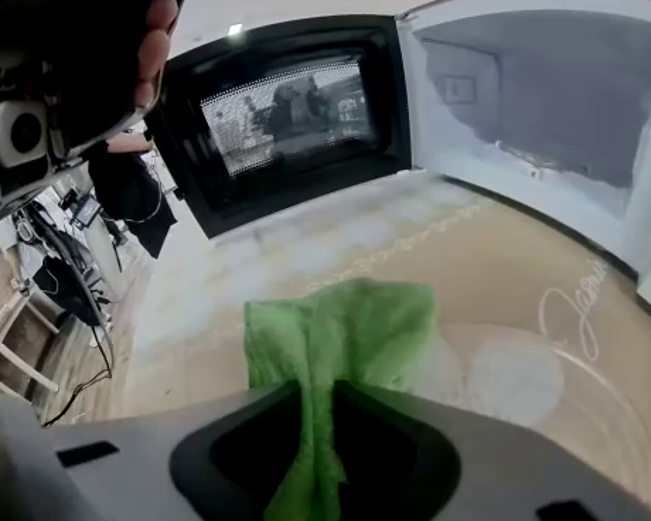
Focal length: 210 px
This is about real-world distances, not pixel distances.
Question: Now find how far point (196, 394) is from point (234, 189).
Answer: Looks like 25.1 centimeters.

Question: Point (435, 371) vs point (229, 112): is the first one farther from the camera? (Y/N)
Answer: N

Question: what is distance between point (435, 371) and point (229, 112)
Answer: Roughly 33.5 centimeters in a straight line.

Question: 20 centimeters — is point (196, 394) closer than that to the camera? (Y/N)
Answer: Y

